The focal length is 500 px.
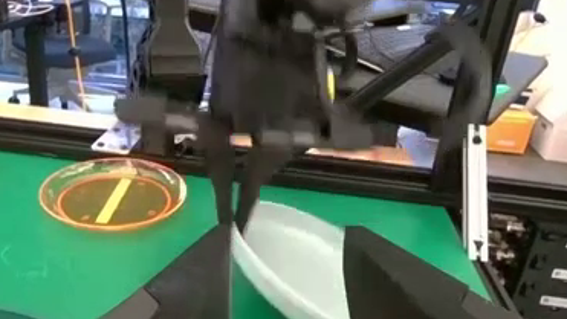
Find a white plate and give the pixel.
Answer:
(297,280)

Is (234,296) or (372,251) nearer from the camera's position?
(372,251)

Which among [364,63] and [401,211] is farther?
[364,63]

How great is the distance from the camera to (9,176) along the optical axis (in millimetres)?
559

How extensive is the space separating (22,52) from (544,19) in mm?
2790

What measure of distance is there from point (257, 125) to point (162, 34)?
0.26m

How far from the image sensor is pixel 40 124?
0.67m

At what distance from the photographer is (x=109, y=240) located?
0.47 metres

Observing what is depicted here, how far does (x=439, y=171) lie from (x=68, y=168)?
44.8 cm

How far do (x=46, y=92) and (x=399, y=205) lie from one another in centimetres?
205.9

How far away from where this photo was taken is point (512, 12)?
20.78 inches

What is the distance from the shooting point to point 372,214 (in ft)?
1.91

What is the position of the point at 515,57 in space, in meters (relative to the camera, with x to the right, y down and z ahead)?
(0.494, -0.220, 1.104)

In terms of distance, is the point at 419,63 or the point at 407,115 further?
the point at 407,115

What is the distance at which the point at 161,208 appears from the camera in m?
0.54

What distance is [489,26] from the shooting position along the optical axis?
53.4 centimetres

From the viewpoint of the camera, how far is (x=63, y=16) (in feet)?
7.12

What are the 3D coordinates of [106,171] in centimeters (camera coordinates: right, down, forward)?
(-21.7, 1.5, 58.6)
